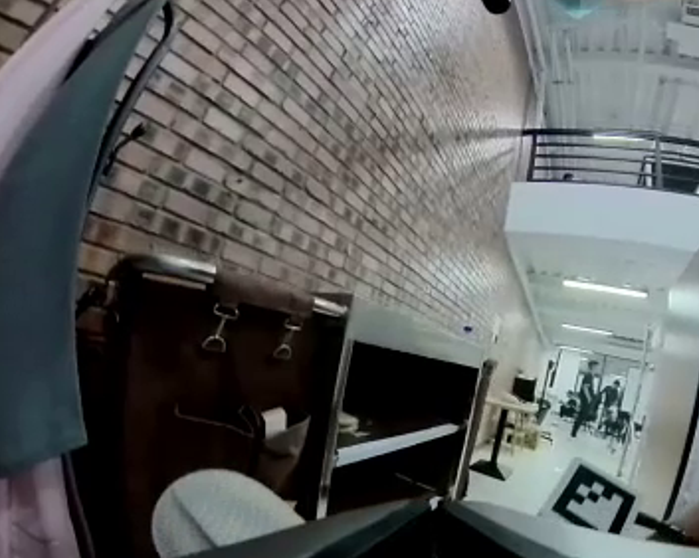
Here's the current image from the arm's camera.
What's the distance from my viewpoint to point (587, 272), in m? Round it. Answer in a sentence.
It's roughly 3.0 metres from the lens.

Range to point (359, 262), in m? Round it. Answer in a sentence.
The depth is 1.3 metres.

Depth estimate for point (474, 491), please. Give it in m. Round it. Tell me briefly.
Roughly 1.9 metres from the viewpoint.

